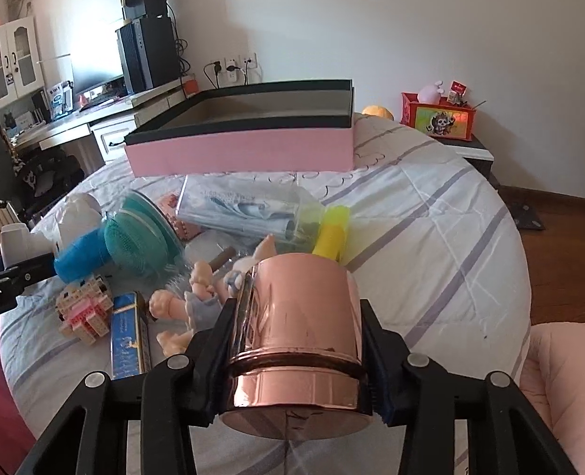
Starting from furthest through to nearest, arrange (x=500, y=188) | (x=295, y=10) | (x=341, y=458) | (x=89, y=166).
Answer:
(x=89, y=166), (x=500, y=188), (x=295, y=10), (x=341, y=458)

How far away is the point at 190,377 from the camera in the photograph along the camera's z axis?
72 mm

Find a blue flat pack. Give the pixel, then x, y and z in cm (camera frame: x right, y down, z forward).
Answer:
(129, 340), at (-9.1, 5.8, 13.6)

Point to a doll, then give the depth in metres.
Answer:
(193, 303), 0.131 metres

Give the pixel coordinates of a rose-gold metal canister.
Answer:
[301, 350]

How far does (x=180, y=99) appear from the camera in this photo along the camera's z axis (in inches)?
51.13

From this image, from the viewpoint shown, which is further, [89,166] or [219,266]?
[89,166]

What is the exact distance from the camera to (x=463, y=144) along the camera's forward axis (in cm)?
110.3

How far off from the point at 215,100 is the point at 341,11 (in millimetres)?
1064

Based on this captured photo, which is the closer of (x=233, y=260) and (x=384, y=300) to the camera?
(x=384, y=300)

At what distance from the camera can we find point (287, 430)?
0.079 metres

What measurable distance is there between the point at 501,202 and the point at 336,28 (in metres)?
1.317

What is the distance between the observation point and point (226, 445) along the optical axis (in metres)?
0.103

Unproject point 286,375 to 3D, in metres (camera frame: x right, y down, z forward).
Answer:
(-0.002, 0.036, 0.070)

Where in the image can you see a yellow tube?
(332, 237)

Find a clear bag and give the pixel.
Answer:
(244, 208)

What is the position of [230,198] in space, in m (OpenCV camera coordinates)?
(-0.040, -0.026, 0.186)

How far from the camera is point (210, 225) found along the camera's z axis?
7.40 inches

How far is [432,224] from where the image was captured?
8.12 inches

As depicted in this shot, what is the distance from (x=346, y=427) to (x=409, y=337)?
0.250 feet

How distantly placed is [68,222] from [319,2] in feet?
4.691

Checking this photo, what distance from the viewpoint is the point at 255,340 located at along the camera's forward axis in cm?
8.0
